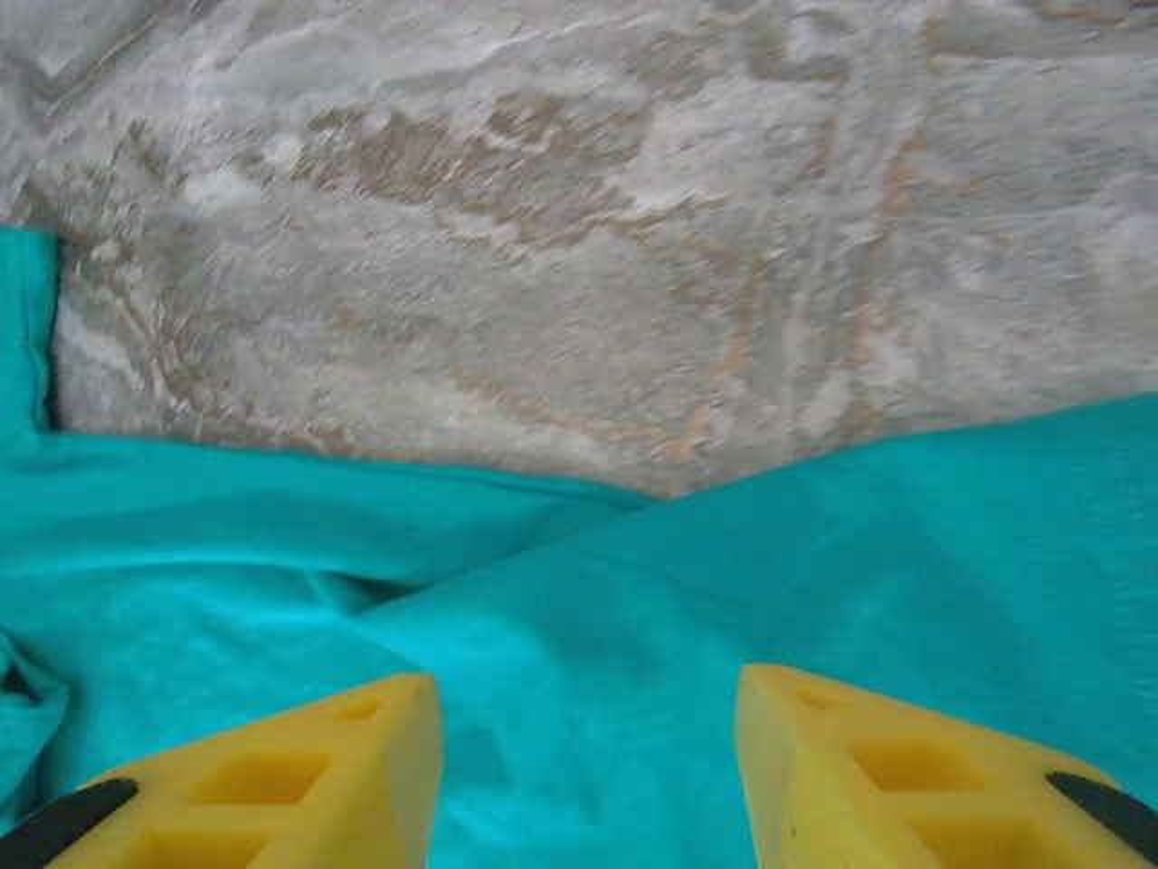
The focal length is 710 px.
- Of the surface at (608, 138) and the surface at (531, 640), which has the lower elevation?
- the surface at (608, 138)
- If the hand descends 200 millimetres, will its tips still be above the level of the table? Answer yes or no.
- no
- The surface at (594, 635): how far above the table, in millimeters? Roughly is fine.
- 22 millimetres
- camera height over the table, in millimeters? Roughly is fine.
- 177 millimetres
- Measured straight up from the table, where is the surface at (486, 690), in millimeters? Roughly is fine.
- 18 millimetres
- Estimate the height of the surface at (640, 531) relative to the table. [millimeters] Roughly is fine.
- 16 millimetres
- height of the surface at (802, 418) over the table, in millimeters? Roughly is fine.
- 0 millimetres
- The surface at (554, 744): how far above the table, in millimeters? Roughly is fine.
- 16 millimetres
